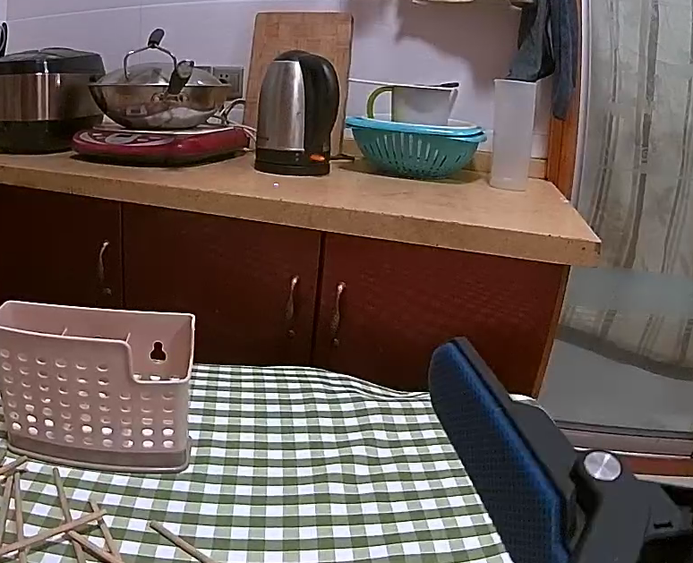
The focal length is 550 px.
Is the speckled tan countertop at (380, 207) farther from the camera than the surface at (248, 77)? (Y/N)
N.
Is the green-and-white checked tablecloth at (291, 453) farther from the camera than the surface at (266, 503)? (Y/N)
Y.
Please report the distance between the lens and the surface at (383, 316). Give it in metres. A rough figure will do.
Approximately 0.84m.
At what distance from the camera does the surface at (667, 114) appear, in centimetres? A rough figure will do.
Approximately 133cm.
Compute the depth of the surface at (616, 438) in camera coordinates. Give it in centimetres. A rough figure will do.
Approximately 160cm.
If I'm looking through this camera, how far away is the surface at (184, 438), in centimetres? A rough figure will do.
Approximately 49cm.
